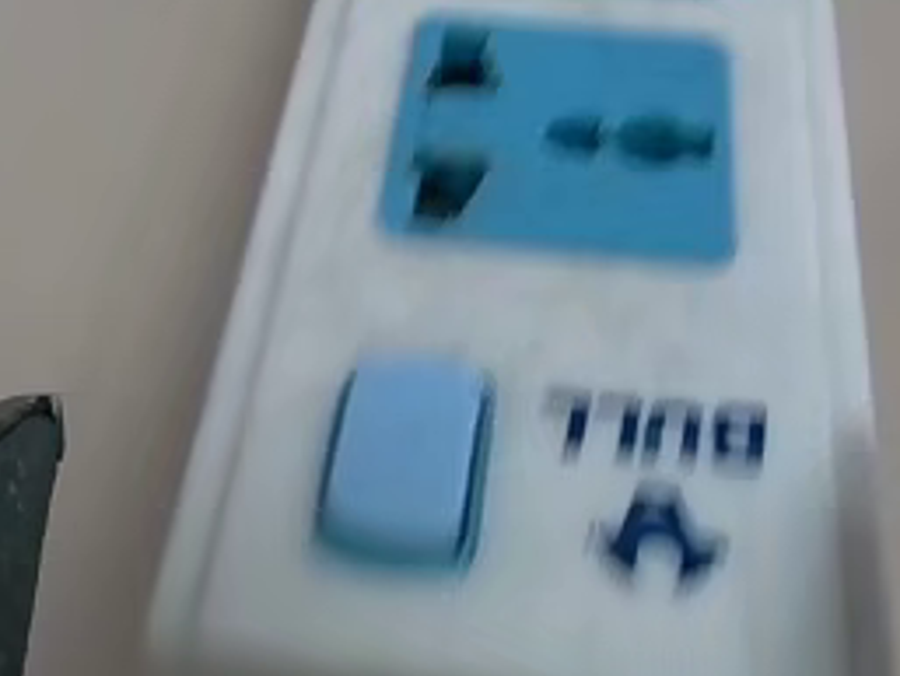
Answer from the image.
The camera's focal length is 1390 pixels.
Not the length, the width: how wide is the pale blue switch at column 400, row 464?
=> 1.2 centimetres
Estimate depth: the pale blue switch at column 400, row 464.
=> 10.6 centimetres
